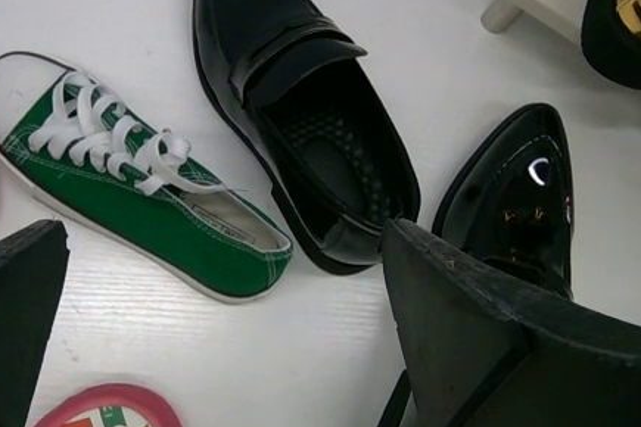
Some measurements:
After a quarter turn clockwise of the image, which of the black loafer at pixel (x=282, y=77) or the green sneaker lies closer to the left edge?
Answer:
the green sneaker
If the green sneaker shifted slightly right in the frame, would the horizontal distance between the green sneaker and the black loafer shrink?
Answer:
yes
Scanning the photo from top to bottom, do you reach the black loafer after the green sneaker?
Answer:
no
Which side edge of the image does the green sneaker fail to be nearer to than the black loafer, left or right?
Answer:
right
